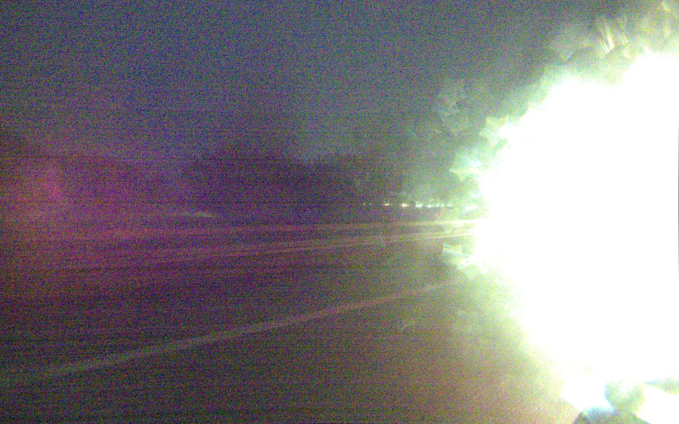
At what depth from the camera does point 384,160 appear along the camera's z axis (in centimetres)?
2153

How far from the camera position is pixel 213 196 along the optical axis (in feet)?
41.8

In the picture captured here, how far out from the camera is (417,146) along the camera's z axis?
20.1m

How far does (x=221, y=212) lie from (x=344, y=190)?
1004 cm

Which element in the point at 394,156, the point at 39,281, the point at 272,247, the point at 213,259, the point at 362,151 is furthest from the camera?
the point at 362,151

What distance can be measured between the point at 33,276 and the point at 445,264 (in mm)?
9493

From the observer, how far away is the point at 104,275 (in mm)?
7148

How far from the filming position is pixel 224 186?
1164cm

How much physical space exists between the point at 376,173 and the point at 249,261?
501 inches

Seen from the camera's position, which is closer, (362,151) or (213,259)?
(213,259)

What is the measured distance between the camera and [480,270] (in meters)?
9.15

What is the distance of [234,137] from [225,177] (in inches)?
88.0

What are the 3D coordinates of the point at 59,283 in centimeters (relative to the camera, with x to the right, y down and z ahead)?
(-505, 133, 645)

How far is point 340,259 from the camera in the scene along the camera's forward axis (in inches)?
411

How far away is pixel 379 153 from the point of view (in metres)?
22.3

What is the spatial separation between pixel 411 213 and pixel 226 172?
11.8m

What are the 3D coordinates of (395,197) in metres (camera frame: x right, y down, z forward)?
(3.52, -0.60, 20.49)

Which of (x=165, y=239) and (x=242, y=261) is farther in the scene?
(x=242, y=261)

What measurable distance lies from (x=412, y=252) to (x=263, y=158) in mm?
6302

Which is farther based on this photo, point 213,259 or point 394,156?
point 394,156

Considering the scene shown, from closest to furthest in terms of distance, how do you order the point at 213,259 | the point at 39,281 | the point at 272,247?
the point at 39,281, the point at 213,259, the point at 272,247

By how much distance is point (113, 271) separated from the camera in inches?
286

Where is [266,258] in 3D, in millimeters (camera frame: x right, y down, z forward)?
(-1823, 1299, 9373)
